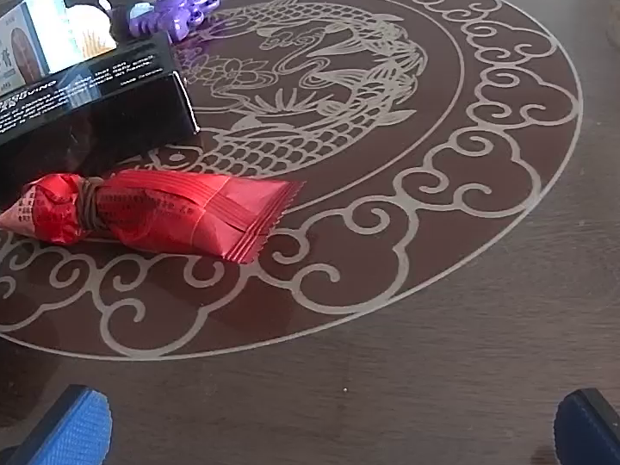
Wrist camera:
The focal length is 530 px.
If a depth map placed the red packet at (x=154, y=212) at the distance where the purple plastic toy really is, would the mapped distance for the red packet at (x=154, y=212) be too high or too low? Too high
The purple plastic toy sits toward which compass direction, east or west, if this photo was taken with the camera level and looking north? West
